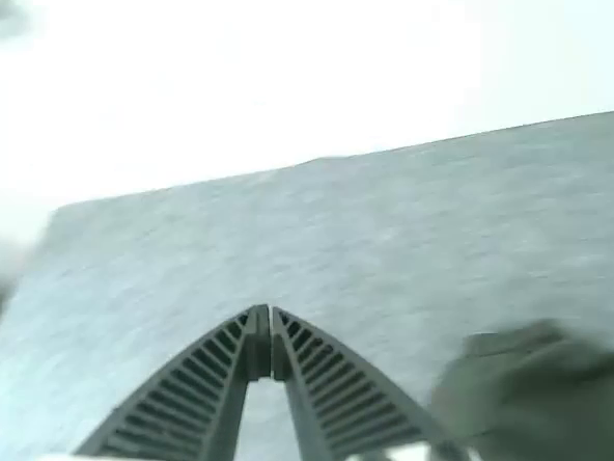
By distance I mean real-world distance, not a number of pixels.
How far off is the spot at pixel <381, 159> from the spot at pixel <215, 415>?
429 millimeters
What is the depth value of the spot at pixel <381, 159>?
492 millimeters
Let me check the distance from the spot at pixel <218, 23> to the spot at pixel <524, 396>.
377 millimeters
